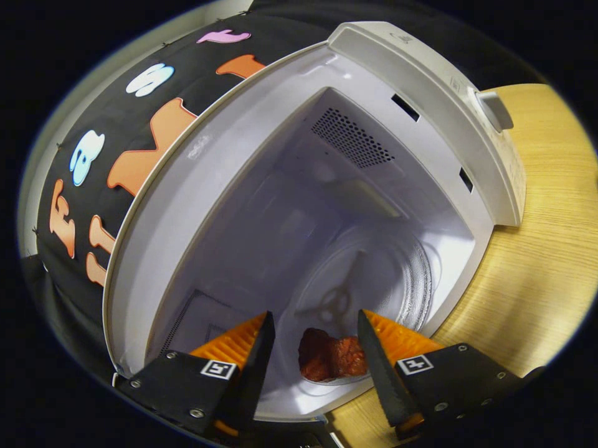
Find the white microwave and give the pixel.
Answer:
[292,205]

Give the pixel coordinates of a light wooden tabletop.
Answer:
[541,262]

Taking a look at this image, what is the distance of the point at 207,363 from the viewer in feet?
0.204

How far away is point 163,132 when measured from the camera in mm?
413

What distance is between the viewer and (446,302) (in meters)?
0.139

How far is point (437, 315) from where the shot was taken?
0.139m

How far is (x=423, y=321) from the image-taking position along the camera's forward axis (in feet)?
0.463

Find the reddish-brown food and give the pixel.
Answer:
[329,359]
